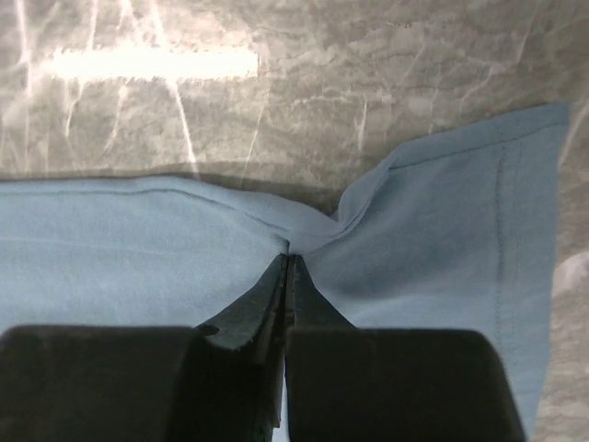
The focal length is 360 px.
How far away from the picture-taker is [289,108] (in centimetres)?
13.0

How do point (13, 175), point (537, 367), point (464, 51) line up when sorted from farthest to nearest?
point (537, 367) > point (13, 175) > point (464, 51)

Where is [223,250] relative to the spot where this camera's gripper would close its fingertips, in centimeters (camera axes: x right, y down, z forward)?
(-2.8, -0.5, 0.4)

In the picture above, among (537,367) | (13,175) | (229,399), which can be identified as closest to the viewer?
(229,399)

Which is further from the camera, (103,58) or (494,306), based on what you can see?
(494,306)

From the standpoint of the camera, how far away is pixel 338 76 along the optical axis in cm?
12.5

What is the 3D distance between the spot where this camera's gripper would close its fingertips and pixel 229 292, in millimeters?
33

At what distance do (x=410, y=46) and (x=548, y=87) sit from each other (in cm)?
5.0

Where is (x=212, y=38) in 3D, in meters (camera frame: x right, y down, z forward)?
(-0.030, -0.061, 0.122)

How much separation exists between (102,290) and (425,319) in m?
0.147

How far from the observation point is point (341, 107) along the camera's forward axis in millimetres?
129

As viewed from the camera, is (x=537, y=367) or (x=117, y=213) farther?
(x=537, y=367)

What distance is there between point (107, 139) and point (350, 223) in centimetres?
9.8

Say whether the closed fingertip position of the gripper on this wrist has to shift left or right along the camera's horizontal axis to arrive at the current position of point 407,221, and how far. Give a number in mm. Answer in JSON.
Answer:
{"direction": "right", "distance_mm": 47}

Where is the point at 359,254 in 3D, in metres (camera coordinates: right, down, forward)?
(0.024, 0.015, 0.149)

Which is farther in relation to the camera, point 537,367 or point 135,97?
point 537,367

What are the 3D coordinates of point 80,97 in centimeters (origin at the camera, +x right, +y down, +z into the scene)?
(-8.1, -4.5, 13.1)

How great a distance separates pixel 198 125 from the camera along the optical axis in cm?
13.4

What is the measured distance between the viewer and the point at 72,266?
0.160m

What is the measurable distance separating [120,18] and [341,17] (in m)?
0.074

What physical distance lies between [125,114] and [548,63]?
0.149 meters

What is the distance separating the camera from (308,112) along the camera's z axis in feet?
0.427

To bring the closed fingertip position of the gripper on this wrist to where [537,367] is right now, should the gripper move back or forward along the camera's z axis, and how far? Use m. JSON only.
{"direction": "forward", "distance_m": 0.022}

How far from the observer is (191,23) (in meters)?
0.120

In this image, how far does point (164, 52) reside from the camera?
124mm

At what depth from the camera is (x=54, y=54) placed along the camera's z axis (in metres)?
0.126

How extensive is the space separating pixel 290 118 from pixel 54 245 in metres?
0.116
